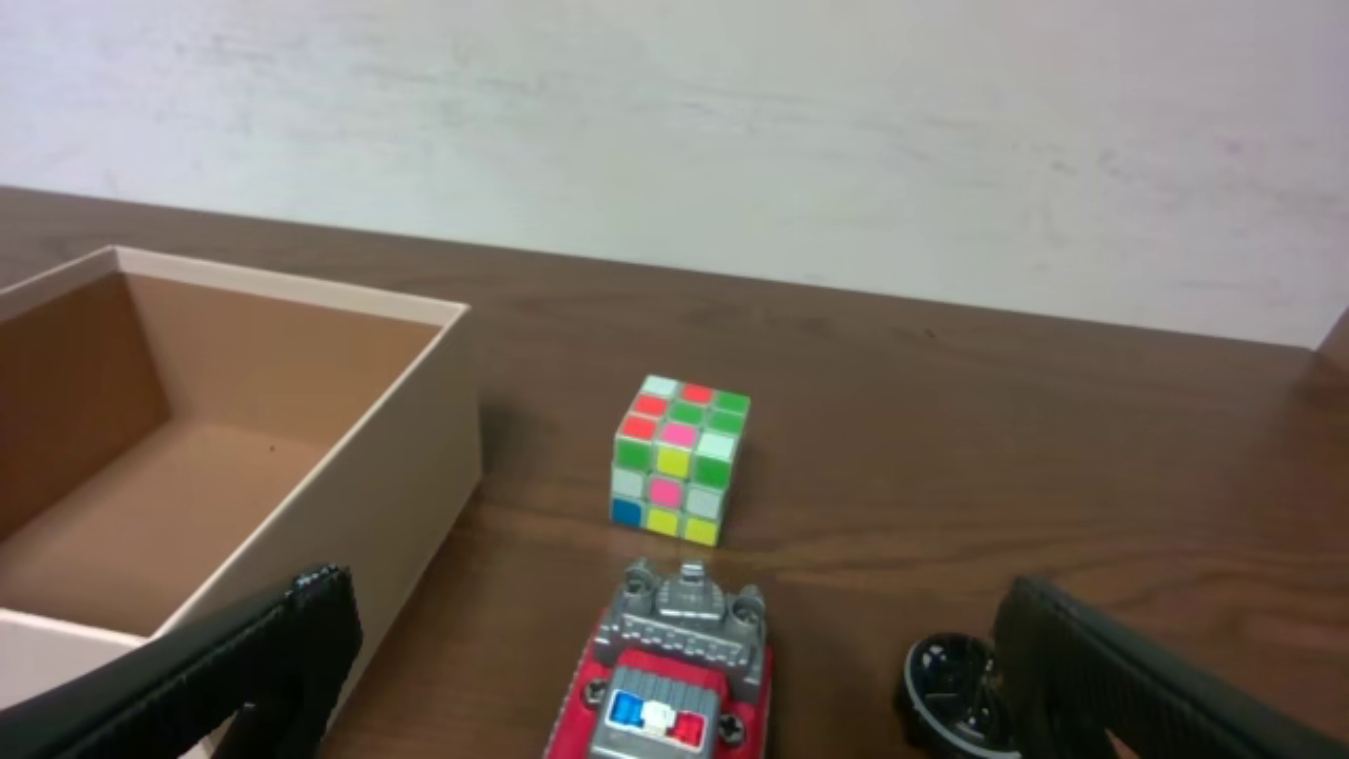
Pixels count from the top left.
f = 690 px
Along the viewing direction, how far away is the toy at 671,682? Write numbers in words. Seven inches.
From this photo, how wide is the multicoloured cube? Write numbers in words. Two inches.
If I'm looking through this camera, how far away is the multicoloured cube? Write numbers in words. Thirteen inches.
